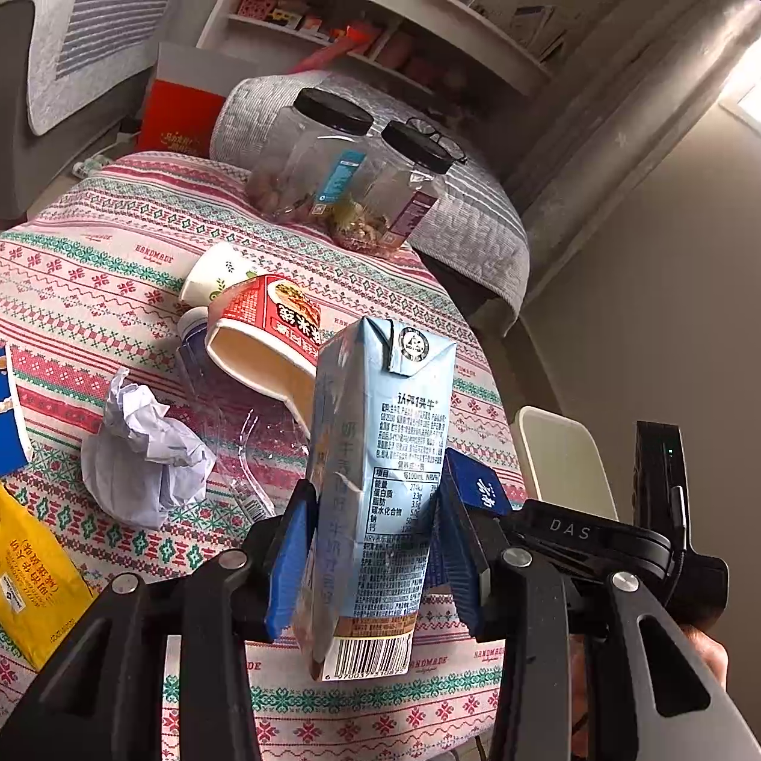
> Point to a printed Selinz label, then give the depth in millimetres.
I can't answer that: there isn't a printed Selinz label in the photo.
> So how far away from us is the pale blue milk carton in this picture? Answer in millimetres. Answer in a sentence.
The depth at the pale blue milk carton is 103 mm.
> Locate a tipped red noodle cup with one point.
x=268, y=337
